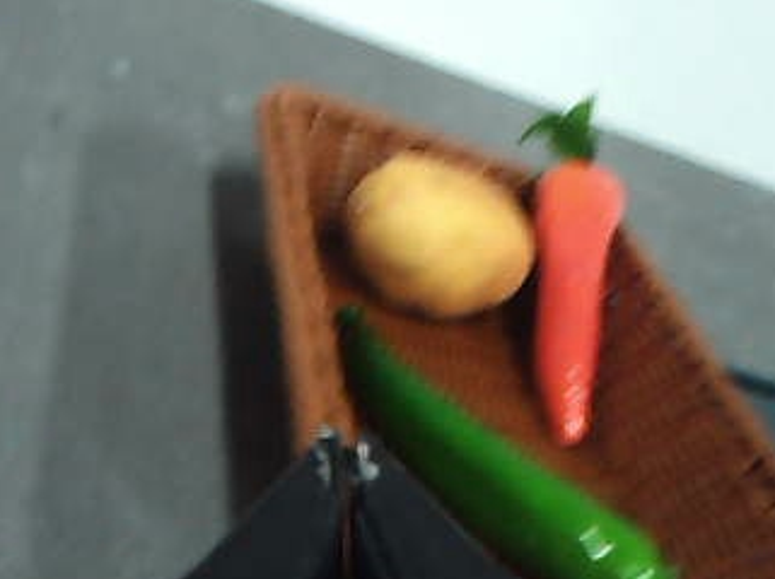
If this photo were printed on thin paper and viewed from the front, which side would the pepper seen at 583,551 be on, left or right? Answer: Right
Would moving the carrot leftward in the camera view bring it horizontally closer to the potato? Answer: Yes
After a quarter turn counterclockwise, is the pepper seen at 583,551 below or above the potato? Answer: Above
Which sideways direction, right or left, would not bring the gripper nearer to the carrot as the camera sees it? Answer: Left
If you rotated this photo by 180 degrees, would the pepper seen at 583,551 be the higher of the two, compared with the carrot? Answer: Yes
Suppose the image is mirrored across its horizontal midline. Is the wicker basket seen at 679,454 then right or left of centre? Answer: Right
